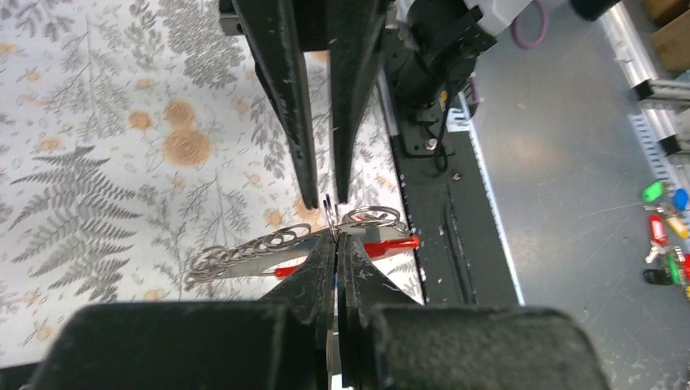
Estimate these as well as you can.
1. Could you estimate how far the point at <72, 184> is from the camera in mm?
326 millimeters
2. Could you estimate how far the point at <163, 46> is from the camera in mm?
398 millimeters
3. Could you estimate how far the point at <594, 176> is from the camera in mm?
526 millimeters
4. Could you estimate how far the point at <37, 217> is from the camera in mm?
309 millimeters
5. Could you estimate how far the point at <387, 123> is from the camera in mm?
453 millimeters
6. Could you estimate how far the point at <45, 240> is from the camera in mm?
305 millimeters
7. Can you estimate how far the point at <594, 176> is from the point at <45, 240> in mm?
683 millimeters
